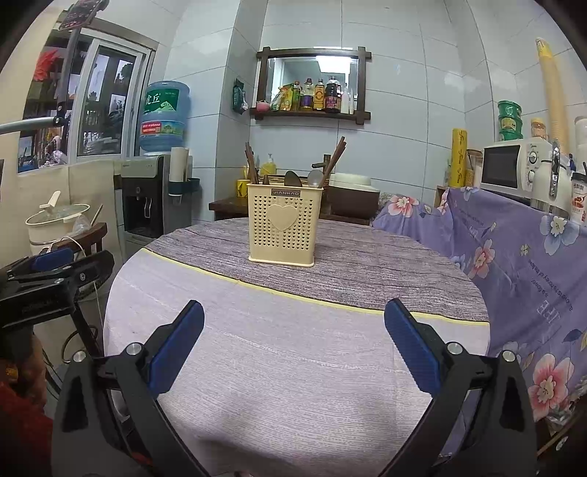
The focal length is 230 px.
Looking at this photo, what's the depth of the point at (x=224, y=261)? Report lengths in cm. 44.0 cm
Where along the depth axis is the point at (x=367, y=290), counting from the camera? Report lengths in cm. 36.4 cm
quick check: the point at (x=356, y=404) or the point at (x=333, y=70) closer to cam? The point at (x=356, y=404)
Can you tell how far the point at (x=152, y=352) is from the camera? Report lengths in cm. 6.2 cm
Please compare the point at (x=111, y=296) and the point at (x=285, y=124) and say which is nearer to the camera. The point at (x=111, y=296)
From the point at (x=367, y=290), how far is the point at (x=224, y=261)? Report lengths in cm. 28.0 cm
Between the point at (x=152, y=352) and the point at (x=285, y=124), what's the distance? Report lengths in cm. 150.0 cm
